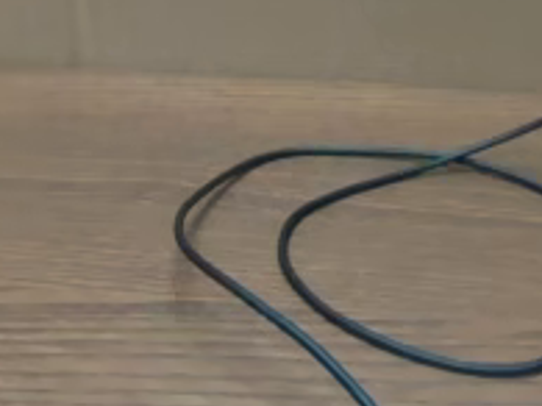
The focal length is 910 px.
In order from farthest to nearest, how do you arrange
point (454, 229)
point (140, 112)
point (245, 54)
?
point (245, 54)
point (140, 112)
point (454, 229)

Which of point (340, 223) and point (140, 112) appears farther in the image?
point (140, 112)

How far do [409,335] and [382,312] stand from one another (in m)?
0.018

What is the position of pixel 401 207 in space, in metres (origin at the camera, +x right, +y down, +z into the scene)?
(0.069, 0.001, 0.489)

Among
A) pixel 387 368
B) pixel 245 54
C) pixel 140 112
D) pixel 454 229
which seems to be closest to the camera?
pixel 387 368

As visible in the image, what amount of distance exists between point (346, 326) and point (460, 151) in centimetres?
17.4

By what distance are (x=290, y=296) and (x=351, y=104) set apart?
0.692ft

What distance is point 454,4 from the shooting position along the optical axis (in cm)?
59.7

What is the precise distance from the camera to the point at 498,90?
2.037ft

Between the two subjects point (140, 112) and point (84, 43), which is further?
point (84, 43)

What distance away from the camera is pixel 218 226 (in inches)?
18.43

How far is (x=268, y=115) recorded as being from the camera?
583mm

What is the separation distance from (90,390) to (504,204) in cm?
24.7

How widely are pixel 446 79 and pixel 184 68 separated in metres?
0.182

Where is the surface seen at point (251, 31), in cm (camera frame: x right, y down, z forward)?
(-1.4, -11.9, 61.7)

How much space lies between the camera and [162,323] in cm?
40.2

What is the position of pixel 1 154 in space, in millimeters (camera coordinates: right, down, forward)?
(-160, -29, 526)

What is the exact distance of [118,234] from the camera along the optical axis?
460 mm

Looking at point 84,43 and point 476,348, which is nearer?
point 476,348

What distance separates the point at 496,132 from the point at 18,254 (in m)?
0.300

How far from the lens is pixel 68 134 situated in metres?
0.553

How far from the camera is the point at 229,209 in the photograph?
0.482 meters

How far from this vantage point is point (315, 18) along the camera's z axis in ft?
1.996
